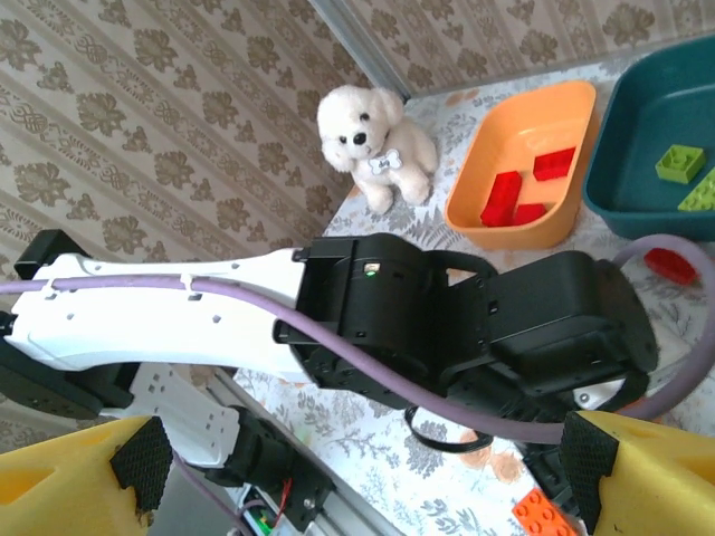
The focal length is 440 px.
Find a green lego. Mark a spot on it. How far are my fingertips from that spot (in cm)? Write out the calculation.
Where the fingertips would meet: pixel (366, 433), depth: about 9.3 cm
Green lego: pixel (678, 166), depth: about 46.2 cm
Forward = object depth - fingertip depth = 46.2 - 9.3 = 36.9 cm
Right of the fingertips: about 34.0 cm
Down from the fingertips: about -14.4 cm
Straight-line distance = sqrt(forward^2 + right^2 + down^2) = sqrt(36.9^2 + 34.0^2 + (-14.4)^2) = 52.2 cm
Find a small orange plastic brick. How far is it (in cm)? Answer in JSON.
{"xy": [540, 518], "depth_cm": 37.3}
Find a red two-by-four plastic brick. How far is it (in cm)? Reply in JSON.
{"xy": [497, 214], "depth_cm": 57.4}
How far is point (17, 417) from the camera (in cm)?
67.9
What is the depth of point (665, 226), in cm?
41.2
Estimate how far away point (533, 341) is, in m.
0.201
